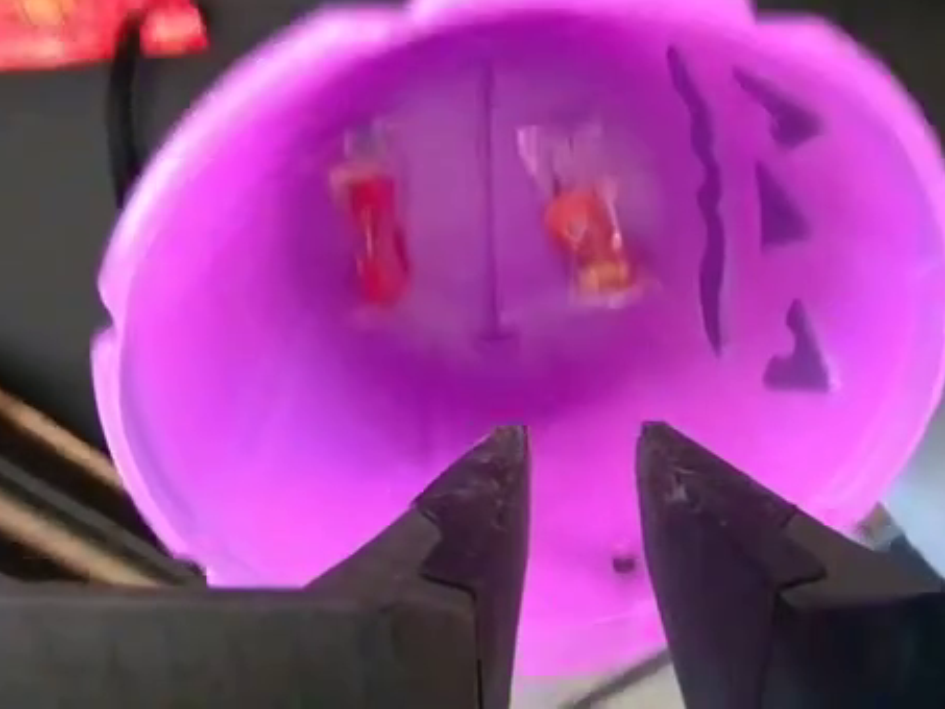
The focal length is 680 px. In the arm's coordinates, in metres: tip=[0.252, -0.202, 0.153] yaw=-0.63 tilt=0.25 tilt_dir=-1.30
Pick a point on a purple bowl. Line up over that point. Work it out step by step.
Purple bowl: at (274, 418)
Where the gripper would land: (475, 192)
Error right in the picture ≈ -0.067 m
Error up in the picture ≈ -0.040 m
Picture right, in the arm's axes = (cos(yaw), sin(yaw)) = (cos(-0.63), sin(-0.63)) = (0.808, -0.589)
Picture up, in the arm's axes = (-sin(yaw), cos(yaw)) = (0.589, 0.808)
Move = error right · picture right + error up · picture up = -0.067 · (0.808, -0.589) + (-0.040) · (0.589, 0.808) = (-0.078, 0.007) m
New position = tip + move = (0.252, -0.202) + (-0.078, 0.007) = (0.174, -0.195) m
Distance to move = √((-0.078)² + 0.007²) = 0.078 m
Already lined up (within 0.02 m)? 0.078 ≥ 0.02, so no
